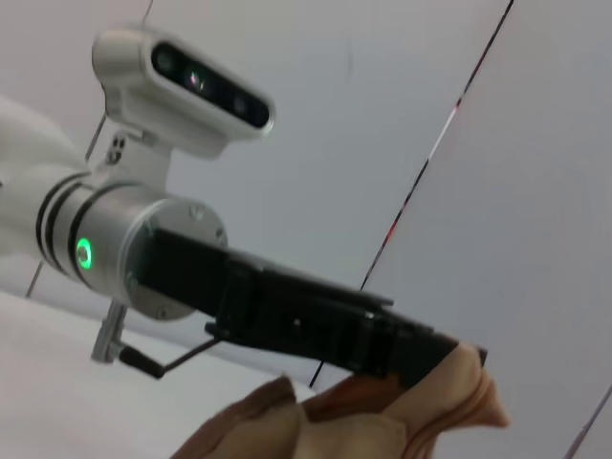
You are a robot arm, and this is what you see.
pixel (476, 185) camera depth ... 29 inches
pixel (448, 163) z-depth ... 30 inches
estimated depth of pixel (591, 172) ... 28 inches
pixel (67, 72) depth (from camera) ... 25 inches
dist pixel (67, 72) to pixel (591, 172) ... 24 inches
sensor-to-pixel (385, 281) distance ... 32 inches
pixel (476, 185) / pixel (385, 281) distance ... 7 inches
